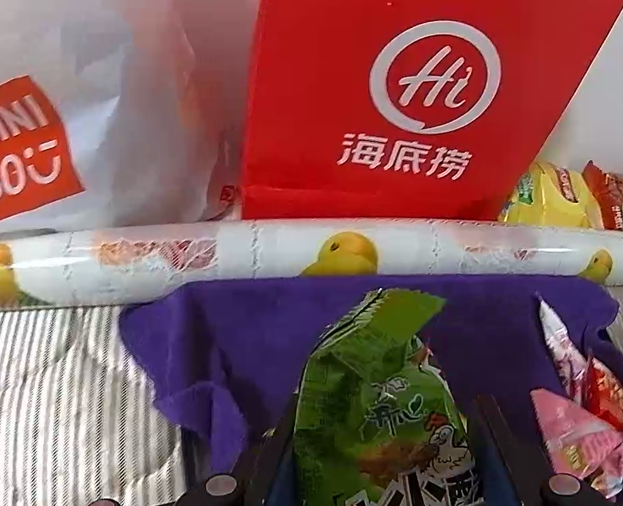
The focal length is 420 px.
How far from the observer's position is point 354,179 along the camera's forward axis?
0.996 feet

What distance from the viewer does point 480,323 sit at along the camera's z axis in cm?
29.8

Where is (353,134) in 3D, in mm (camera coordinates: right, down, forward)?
(26, -80, 274)

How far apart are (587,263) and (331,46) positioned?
287 millimetres

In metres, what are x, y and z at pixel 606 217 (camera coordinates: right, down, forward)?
(0.351, -0.053, 0.415)

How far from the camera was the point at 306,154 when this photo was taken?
284mm

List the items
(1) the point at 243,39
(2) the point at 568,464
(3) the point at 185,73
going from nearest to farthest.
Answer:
1. (2) the point at 568,464
2. (3) the point at 185,73
3. (1) the point at 243,39

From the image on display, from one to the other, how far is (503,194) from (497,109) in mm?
93

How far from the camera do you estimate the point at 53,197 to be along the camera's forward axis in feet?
0.744

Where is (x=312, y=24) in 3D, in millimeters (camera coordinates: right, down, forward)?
(-5, -128, 210)

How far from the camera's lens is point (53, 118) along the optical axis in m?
0.196

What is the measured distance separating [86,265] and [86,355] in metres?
0.062

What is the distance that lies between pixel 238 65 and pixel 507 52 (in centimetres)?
22.1

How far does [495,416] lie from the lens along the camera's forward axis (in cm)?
9.5

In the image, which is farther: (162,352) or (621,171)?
(621,171)

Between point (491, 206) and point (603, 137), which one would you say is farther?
point (603, 137)

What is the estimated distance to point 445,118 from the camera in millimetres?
263

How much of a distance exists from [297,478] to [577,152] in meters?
0.532

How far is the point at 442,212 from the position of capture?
0.333 m

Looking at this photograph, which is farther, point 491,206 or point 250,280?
point 491,206

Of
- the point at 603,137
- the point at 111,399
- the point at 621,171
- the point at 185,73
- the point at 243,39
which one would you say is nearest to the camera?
the point at 111,399

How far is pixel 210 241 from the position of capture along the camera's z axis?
0.254m

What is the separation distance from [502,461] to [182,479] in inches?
7.70
